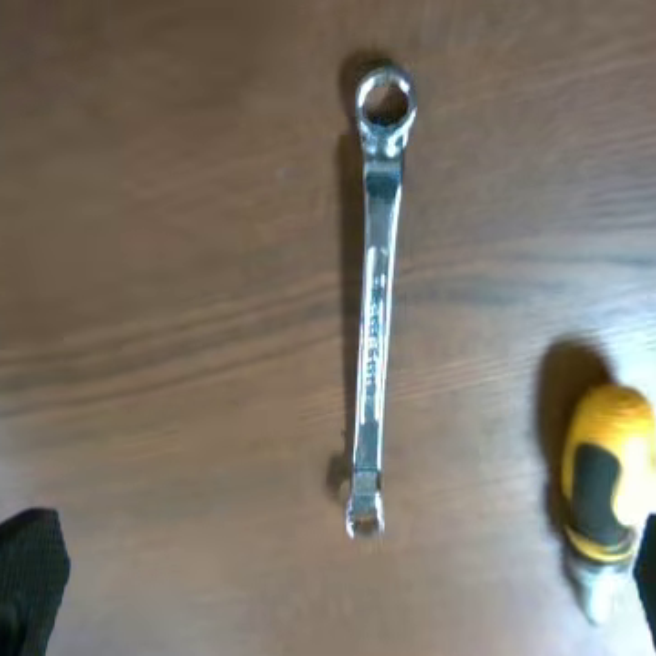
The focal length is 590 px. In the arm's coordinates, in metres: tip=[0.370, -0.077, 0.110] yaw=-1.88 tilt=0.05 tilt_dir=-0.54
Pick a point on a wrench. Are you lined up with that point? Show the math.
Wrench: at (372, 301)
Where the gripper would land: (347, 299)
Gap right in the image ≈ 0.009 m
Gap up in the image ≈ 0.000 m
Image right, in the arm's axes = (cos(yaw), sin(yaw)) = (cos(-1.88), sin(-1.88)) = (-0.304, -0.953)
Image up, in the arm's axes = (-sin(yaw), cos(yaw)) = (0.953, -0.304)
Move = gap right × image right + gap up × image up = 0.009 × (-0.304, -0.953) + 0.000 × (0.953, -0.304) = (-0.003, -0.009) m
Target = tip + move = (0.370, -0.077) + (-0.003, -0.009) = (0.367, -0.086) m
Length of the move = √((-0.003)² + (-0.009)²) = 0.009 m
Lined up (within 0.02 m)? 0.009 < 0.02, so yes
